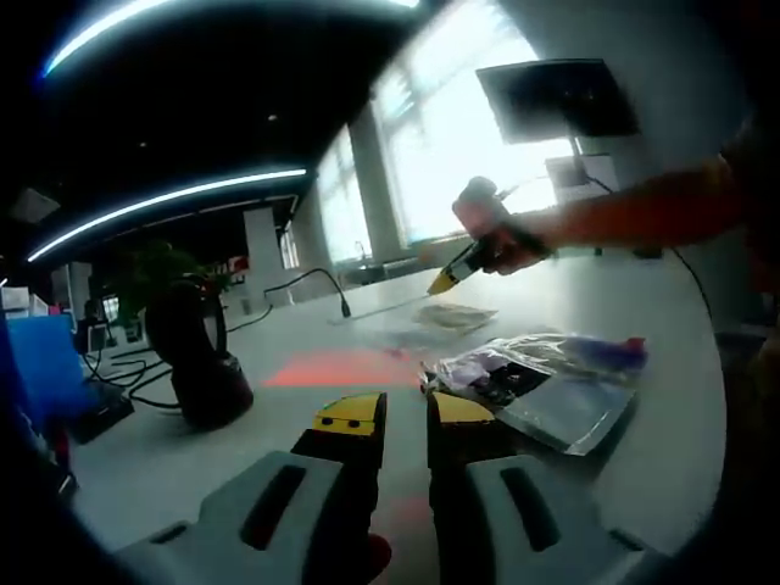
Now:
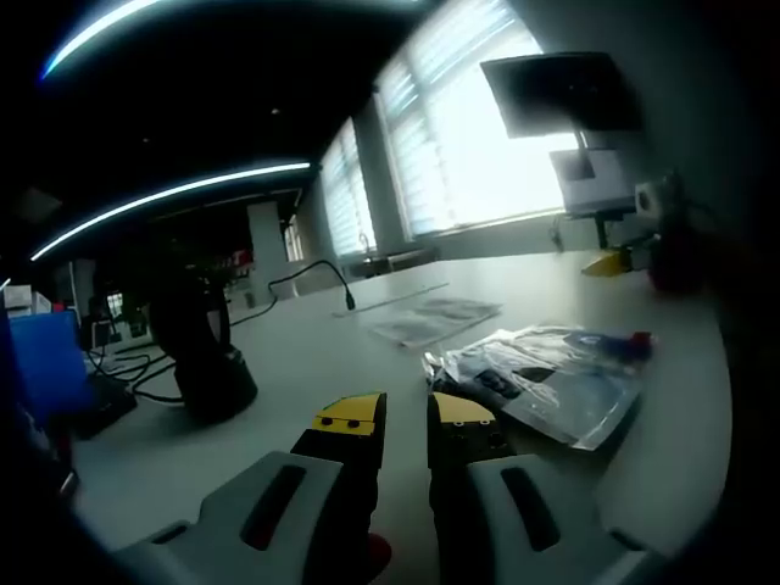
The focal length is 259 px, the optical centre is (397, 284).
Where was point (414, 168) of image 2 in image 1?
[410, 175]
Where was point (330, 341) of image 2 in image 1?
[326, 349]
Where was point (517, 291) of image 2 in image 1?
[511, 299]
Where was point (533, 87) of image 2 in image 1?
[529, 93]
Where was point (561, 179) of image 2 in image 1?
[556, 186]
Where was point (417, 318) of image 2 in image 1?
[412, 326]
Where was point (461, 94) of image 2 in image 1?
[457, 101]
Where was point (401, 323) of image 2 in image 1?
[396, 330]
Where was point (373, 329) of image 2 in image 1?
[368, 336]
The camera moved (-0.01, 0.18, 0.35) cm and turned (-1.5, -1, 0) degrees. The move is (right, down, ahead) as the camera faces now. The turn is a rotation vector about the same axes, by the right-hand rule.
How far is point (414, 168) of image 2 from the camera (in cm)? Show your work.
Match in image 1: (410, 175)
Lens distortion: too large to triangulate
Depth ~ 197.5 cm
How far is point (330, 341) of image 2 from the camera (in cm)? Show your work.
Match in image 1: (326, 349)
Lens distortion: small
Without the rotation = (326, 349) rotated by (1.5, 1, 0) degrees = (331, 342)
Parallax in x = 331 - 330 = 1 px, too small to triangulate
Depth ~ 42.1 cm
